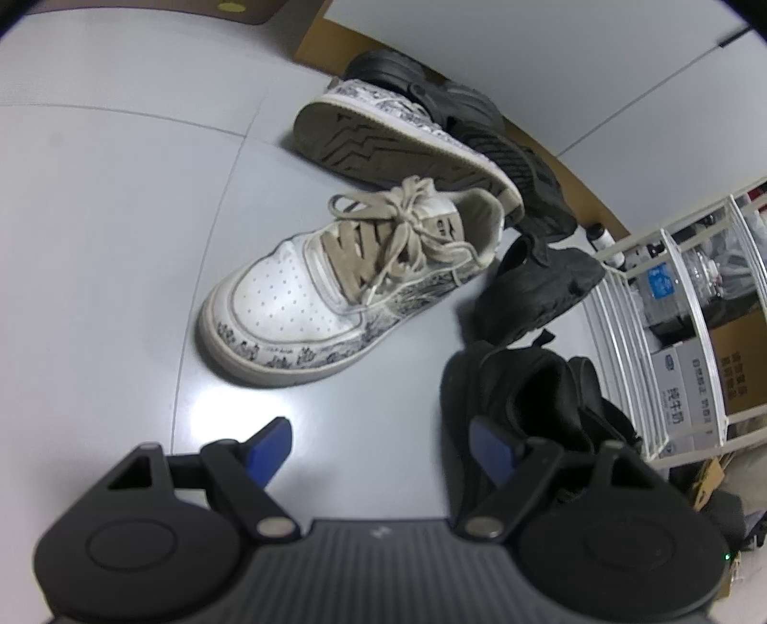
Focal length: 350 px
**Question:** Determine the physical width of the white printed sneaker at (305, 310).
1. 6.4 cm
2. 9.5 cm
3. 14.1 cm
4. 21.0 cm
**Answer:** 2

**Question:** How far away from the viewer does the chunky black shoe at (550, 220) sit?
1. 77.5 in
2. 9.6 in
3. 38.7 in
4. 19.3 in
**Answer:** 4

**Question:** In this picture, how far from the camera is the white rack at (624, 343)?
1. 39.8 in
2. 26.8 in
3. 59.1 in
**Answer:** 2

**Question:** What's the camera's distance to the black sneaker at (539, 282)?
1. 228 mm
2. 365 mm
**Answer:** 2

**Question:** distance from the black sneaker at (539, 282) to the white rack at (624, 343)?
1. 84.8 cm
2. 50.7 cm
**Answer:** 2

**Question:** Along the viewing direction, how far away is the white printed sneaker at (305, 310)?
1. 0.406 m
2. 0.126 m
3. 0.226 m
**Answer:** 3

